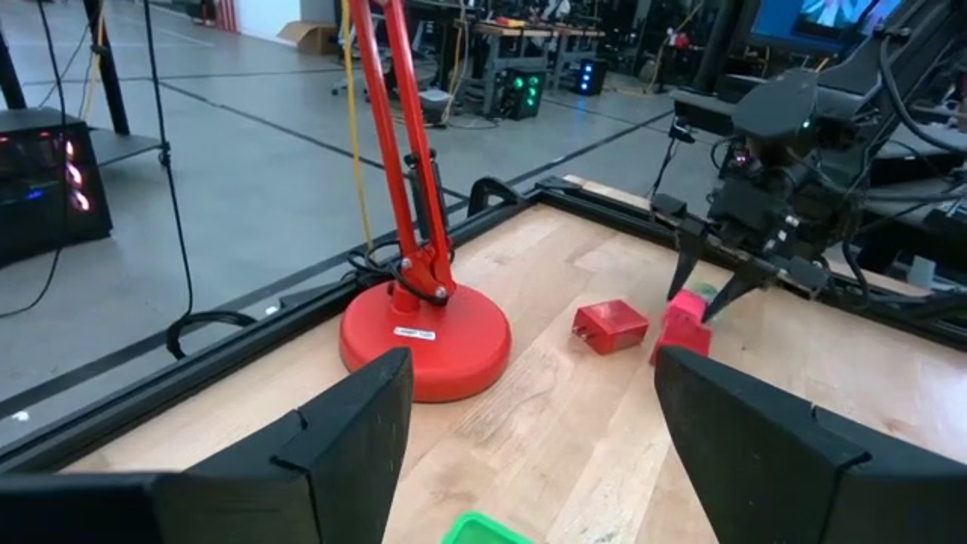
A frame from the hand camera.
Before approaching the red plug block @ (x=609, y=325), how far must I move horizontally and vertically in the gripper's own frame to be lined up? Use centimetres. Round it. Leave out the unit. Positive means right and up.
[10, -14]
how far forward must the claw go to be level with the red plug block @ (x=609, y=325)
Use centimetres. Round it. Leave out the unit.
31
